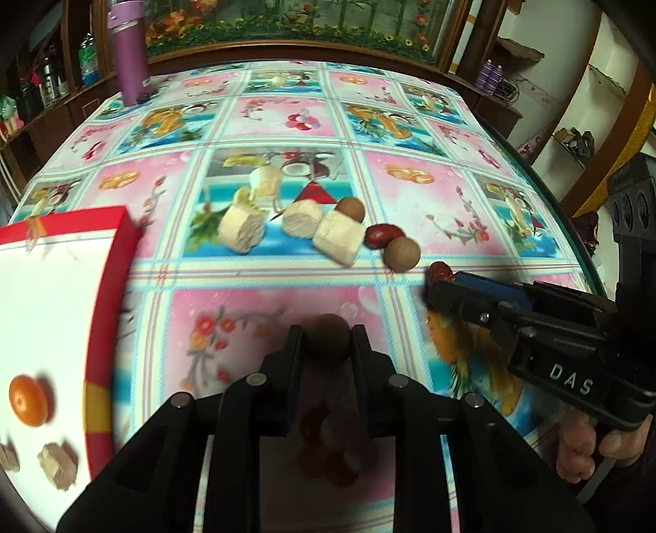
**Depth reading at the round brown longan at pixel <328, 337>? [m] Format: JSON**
{"answer_m": 0.108}

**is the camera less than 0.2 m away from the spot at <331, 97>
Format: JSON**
{"answer": false}

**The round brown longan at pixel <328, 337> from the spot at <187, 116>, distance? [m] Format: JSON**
{"answer_m": 0.315}

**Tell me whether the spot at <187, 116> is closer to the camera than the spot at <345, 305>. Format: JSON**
{"answer": false}

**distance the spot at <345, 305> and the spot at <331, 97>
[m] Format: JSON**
{"answer_m": 0.327}

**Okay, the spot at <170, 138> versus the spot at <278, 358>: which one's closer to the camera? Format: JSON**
{"answer": "spot at <278, 358>"}

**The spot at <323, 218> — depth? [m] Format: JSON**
{"answer_m": 0.148}

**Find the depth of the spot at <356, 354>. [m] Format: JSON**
{"answer_m": 0.096}

